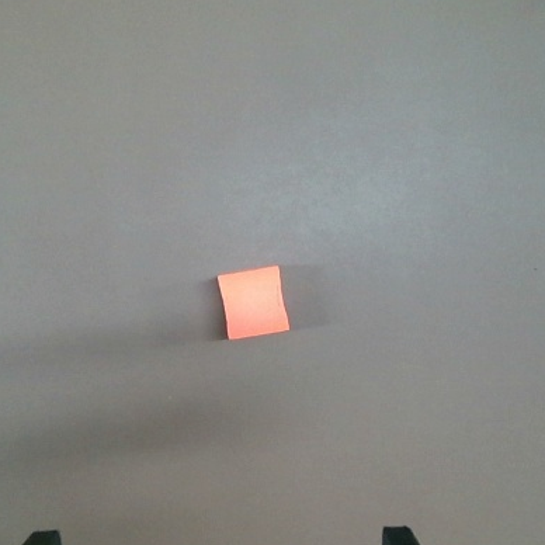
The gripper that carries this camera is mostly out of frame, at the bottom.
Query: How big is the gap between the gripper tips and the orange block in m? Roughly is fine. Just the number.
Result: 0.39
